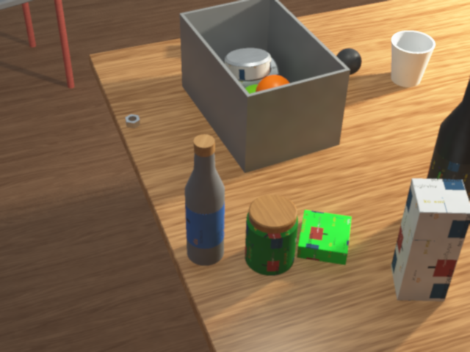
Find which of the box at (x=324, y=237) and the ball at (x=350, y=59) lies farther from the camera.
Answer: The ball.
How far off is the point at (x=269, y=255) from whoever took this picture (millimetres)?
Answer: 1131 millimetres.
Depth ordering question: the point at (x=204, y=56) in front of the point at (x=299, y=304) relative to the camera?
Answer: No.
For the point at (x=198, y=64) and the jar at (x=271, y=235), how much farther from the camera is the first (millimetres)?
Answer: 312 millimetres.
How far is the bottle at (x=205, y=206) away from the box at (x=324, y=237) (millimetres)?
Answer: 219 millimetres.
How far is the bottle at (x=205, y=206) from where the picture was taken (millimetres)?
Answer: 1095 millimetres.
